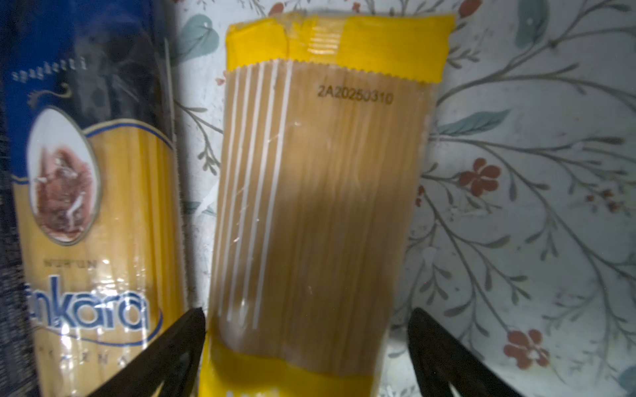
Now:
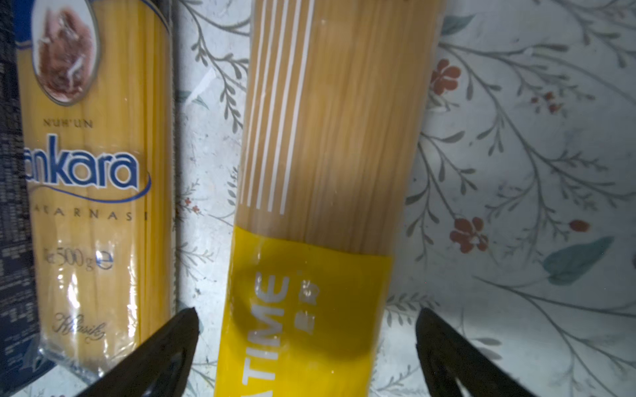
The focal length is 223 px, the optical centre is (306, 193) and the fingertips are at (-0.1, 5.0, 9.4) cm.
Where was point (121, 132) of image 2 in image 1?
[127, 270]
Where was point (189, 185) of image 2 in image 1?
[204, 301]
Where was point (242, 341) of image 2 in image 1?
out of view
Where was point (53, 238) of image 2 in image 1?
[60, 385]
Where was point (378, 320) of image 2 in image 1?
out of view
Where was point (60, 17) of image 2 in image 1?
[56, 157]
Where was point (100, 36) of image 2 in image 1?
[100, 170]
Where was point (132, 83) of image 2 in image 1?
[136, 217]
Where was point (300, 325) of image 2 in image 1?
out of view
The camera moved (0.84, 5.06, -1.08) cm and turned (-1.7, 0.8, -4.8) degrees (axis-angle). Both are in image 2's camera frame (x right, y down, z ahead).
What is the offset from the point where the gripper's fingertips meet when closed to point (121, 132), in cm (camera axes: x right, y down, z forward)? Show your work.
Same point in image 1: (127, 270)
Lens distortion: small
With the camera's turn undone = (127, 270) rotated by (1.7, -0.8, 4.8) degrees = (118, 248)
Disparity in y = 248 − 132 = 116 px
Pixels from centre = 248 − 193 = 55 px
Depth = (focal length × move down − pixels from centre × move ahead) / disparity = (223 × 5.06 − 55 × (-1.08)) / 116 = (1128.38 − (-59.4)) / 116 = 1187.78 / 116 = 10.2 cm
Right of the camera = (x − centre x) × depth / focal length = (121 − 306) × 10.2 / 223 = -8.5 cm
Down from the camera = (y − centre y) × depth / focal length = (132 − 193) × 10.2 / 223 = -2.8 cm
From the fingertips = (right, down, depth) − fingertips = (-8.5, -2.8, 10.2) − (-0.1, 5.0, 9.4) = (-8.4, -7.8, 0.8) cm
If I closed now, would that point be between the fingertips? no
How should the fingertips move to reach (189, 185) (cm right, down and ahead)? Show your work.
Same point in image 1: (204, 301)
Lens distortion: small
With the camera's turn undone = (204, 301) rotated by (1.7, -0.8, 4.8) degrees = (193, 285)
Disparity in y = 285 − 185 = 100 px
Pixels from centre = 285 − 193 = 92 px
Depth = (focal length × move down − pixels from centre × move ahead) / disparity = (223 × 5.06 − 92 × (-1.08)) / 100 = (1128.38 − (-99.36)) / 100 = 1227.74 / 100 = 12.3 cm
Right of the camera = (x − centre x) × depth / focal length = (189 − 306) × 12.3 / 223 = -6.5 cm
Down from the camera = (y − centre y) × depth / focal length = (185 − 193) × 12.3 / 223 = -0.4 cm
From the fingertips = (right, down, depth) − fingertips = (-6.5, -0.4, 12.3) − (-0.1, 5.0, 9.4) = (-6.4, -5.4, 2.9) cm
If I closed now, would that point be between the fingertips? no
